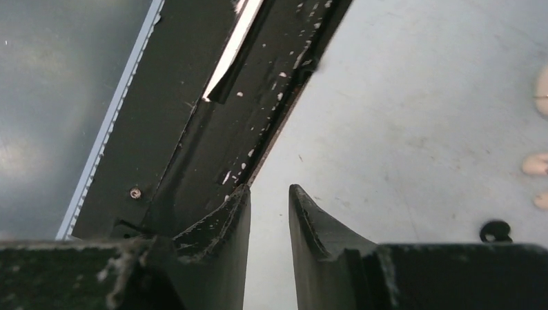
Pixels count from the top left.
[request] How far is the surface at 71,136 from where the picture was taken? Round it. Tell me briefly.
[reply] That's 26 centimetres.
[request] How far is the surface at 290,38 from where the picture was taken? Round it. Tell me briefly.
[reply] That's 24 centimetres.
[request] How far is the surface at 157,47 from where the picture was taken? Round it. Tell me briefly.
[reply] That's 24 centimetres.
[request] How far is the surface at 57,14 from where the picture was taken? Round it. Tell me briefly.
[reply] That's 24 centimetres.
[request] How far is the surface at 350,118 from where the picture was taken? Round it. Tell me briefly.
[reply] That's 25 centimetres.
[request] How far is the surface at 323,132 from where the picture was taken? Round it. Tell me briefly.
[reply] That's 25 centimetres.
